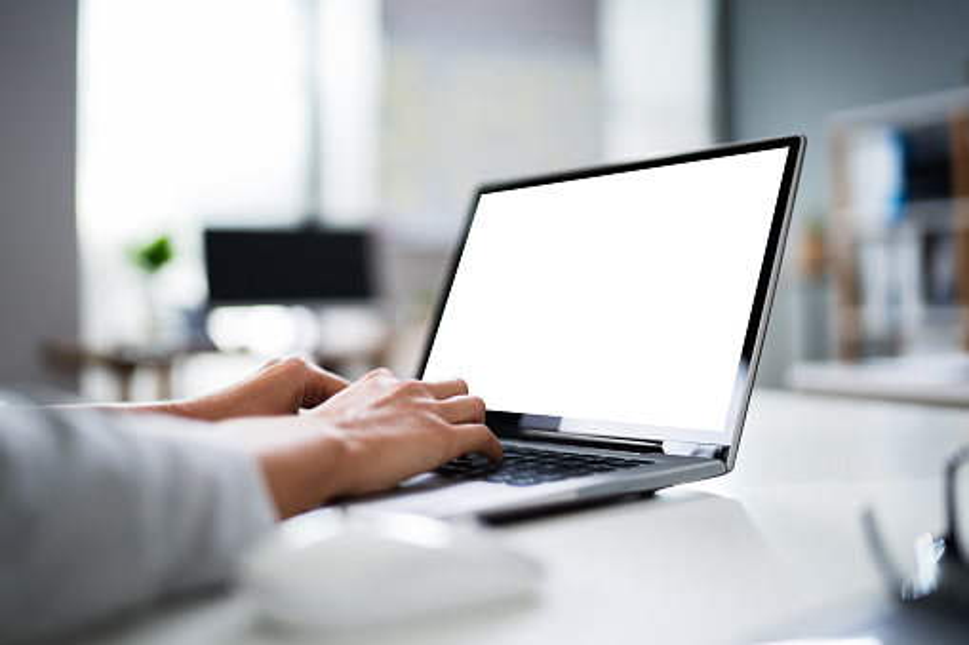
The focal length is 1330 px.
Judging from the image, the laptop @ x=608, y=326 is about 14.1 inches long.
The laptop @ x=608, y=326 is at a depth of 36.7 inches.
